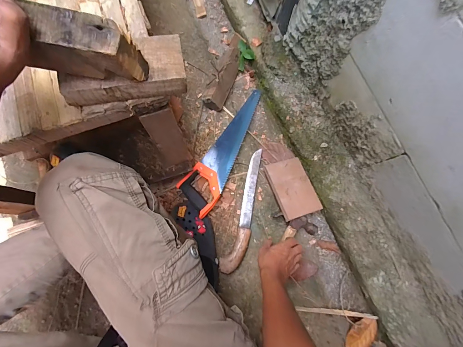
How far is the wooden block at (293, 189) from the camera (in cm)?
74.4
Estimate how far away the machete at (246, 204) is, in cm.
74.7
